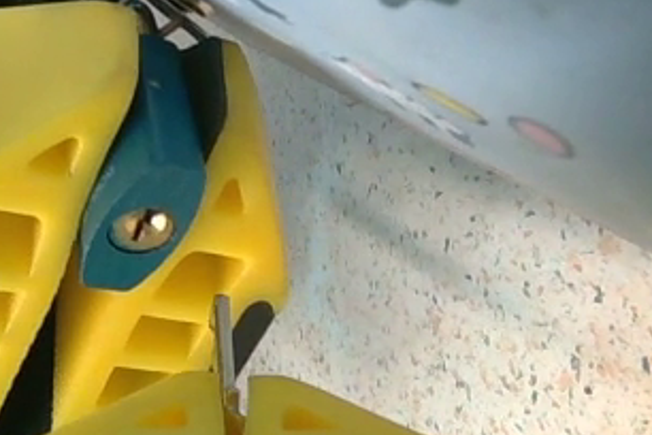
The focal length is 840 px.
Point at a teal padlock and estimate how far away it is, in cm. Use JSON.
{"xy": [145, 160], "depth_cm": 9.9}
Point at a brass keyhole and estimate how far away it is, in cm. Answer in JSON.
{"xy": [148, 220], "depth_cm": 10.4}
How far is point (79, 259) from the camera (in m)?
0.112
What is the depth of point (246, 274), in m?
0.118
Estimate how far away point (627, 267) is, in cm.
16.9
